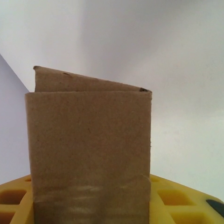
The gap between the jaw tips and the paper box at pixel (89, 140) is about 4.3 centimetres.
